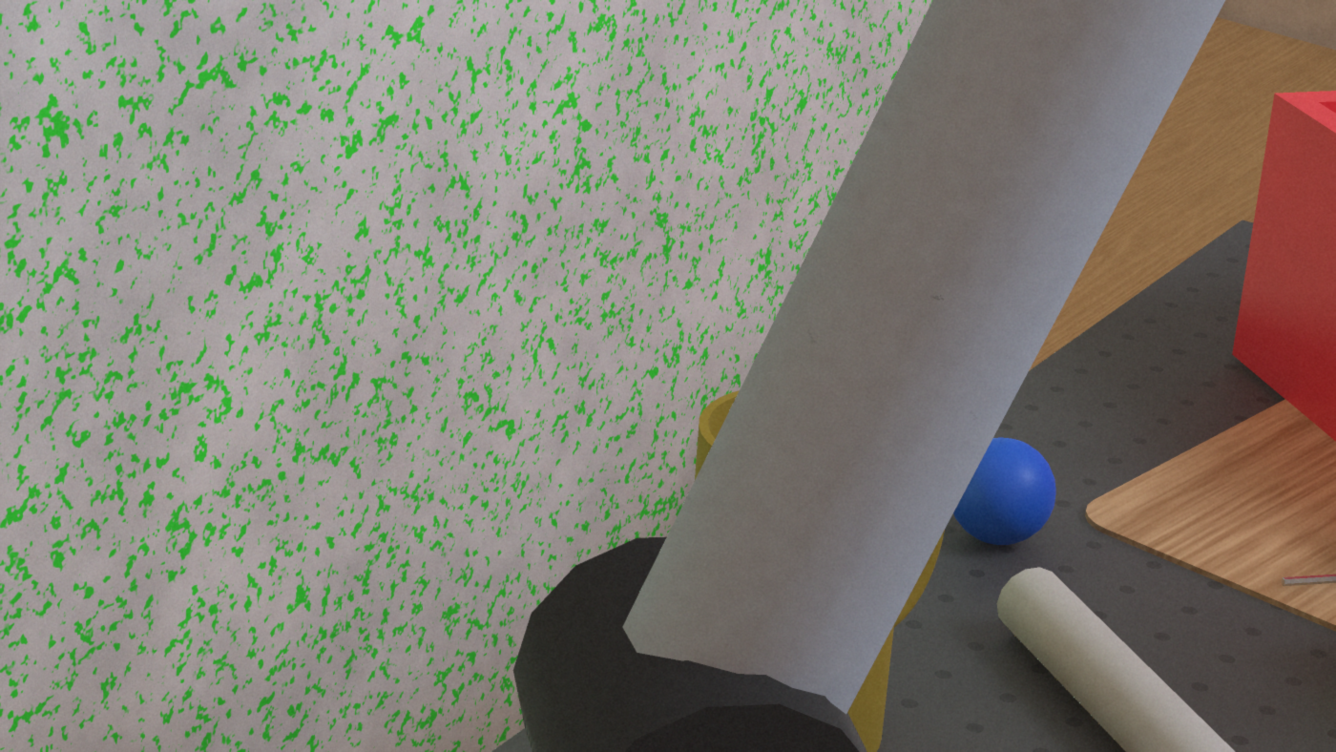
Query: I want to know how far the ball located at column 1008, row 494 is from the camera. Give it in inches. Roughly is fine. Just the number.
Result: 39
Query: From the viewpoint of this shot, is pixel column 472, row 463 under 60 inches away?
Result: yes
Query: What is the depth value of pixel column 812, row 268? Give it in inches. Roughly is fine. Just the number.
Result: 22
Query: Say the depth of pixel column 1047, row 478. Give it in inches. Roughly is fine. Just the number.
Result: 40
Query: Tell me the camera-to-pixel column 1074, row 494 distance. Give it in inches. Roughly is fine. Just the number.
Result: 42
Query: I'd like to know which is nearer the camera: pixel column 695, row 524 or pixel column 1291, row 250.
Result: pixel column 695, row 524
